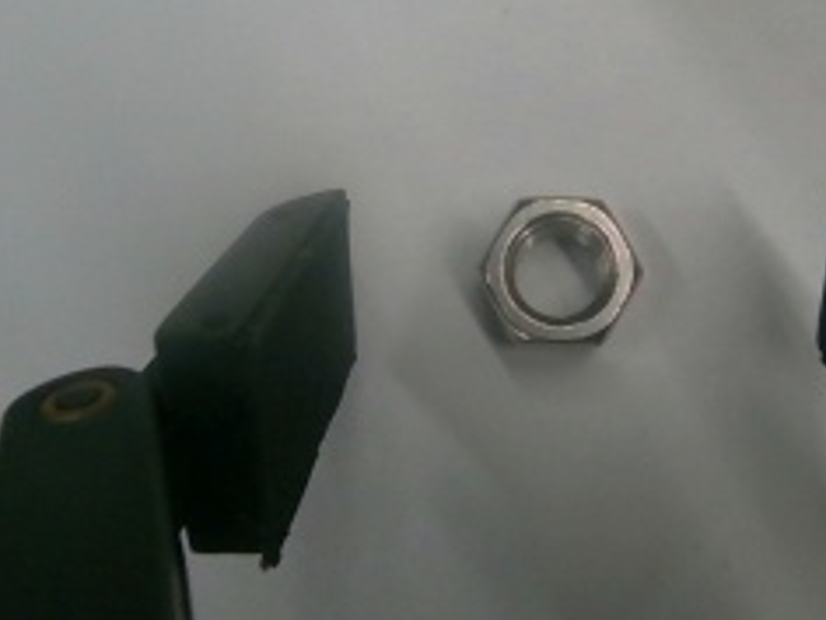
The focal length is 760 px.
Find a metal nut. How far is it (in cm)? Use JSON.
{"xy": [572, 218], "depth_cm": 11.0}
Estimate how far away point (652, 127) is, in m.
0.125
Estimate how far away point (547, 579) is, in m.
0.110
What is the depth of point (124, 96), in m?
0.128
